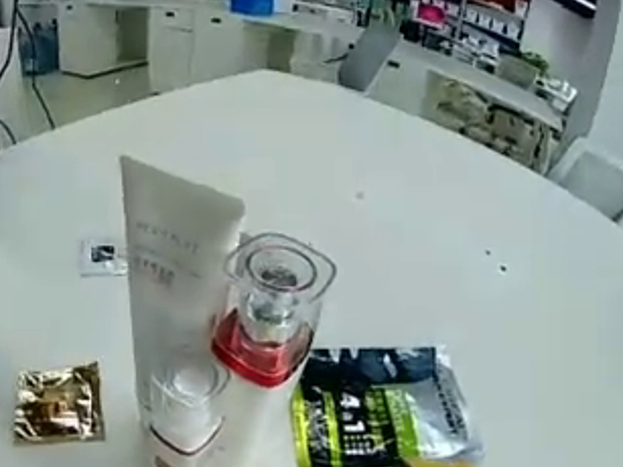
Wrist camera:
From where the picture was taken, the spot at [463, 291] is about 47 cm away.
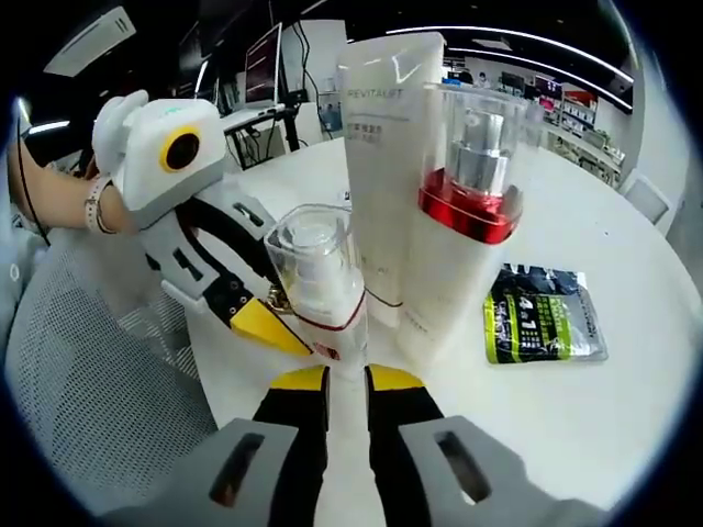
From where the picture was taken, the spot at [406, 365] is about 15 cm away.
